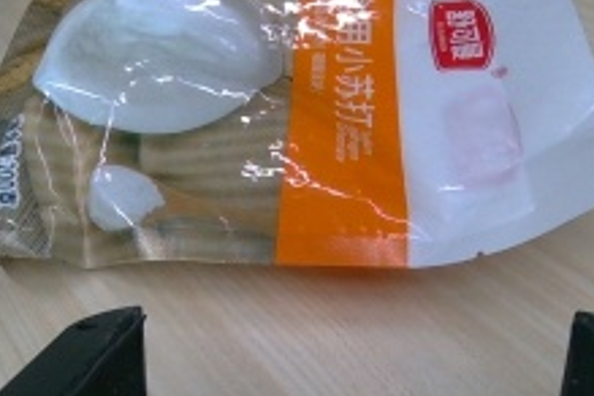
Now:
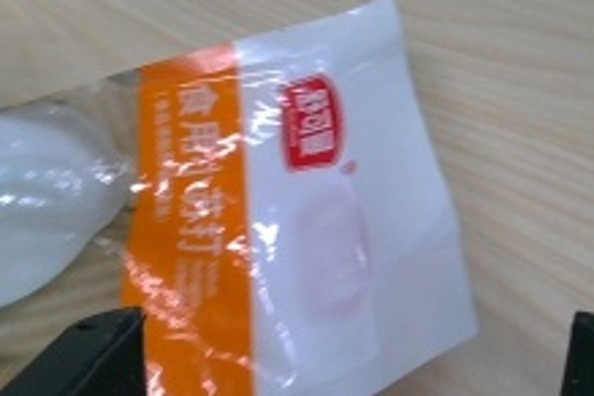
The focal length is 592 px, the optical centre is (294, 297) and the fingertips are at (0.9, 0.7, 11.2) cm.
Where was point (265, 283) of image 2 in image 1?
[417, 155]
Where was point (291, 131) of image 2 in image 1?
[441, 40]
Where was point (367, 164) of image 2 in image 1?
[519, 70]
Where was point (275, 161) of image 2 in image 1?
[425, 61]
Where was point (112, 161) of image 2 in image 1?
[272, 37]
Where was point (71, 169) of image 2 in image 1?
[236, 37]
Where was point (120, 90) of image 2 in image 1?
out of view
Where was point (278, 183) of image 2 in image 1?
[428, 78]
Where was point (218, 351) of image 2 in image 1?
[375, 199]
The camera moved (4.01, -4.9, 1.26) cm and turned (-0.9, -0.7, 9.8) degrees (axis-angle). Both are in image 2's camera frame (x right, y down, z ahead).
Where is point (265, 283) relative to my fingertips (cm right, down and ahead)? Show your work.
Same point in image 1: (417, 155)
Lens distortion: small
Without the rotation = (417, 155) rotated by (0.9, 0.7, -9.8) degrees = (398, 125)
Disparity in y = 125 − 283 = -158 px
Pixels from centre = 125 − 297 = -172 px
Depth = (focal length × move down − pixels from centre × move ahead) / disparity = (592 × (-4.9) − (-172) × 1.26) / (-158) = (-2900.8 − (-216.72)) / (-158) = -2684.08 / (-158) = 17.0 cm
Right of the camera = (x − centre x) × depth / focal length = (265 − 294) × 17.0 / 592 = -0.8 cm
Down from the camera = (y − centre y) × depth / focal length = (283 − 297) × 17.0 / 592 = -0.4 cm
Offset = (right, down, depth) − fingertips = (-0.8, -0.4, 17.0) − (0.9, 0.7, 11.2) = (-1.7, -1.1, 5.8) cm
Between the fingers? no
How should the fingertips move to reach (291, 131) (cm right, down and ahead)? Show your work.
Same point in image 1: (441, 40)
Lens distortion: small
Without the rotation = (441, 40) rotated by (0.9, 0.7, -9.8) degrees = (403, 6)
Disparity in y = 6 − 131 = -125 px
Pixels from centre = 6 − 297 = -291 px
Depth = (focal length × move down − pixels from centre × move ahead) / disparity = (592 × (-4.9) − (-291) × 1.26) / (-125) = (-2900.8 − (-366.66)) / (-125) = -2534.14 / (-125) = 20.3 cm
Right of the camera = (x − centre x) × depth / focal length = (291 − 294) × 20.3 / 592 = -0.1 cm
Down from the camera = (y − centre y) × depth / focal length = (131 − 297) × 20.3 / 592 = -5.7 cm
Offset = (right, down, depth) − fingertips = (-0.1, -5.7, 20.3) − (0.9, 0.7, 11.2) = (-1.0, -6.4, 9.1) cm
Between the fingers? no
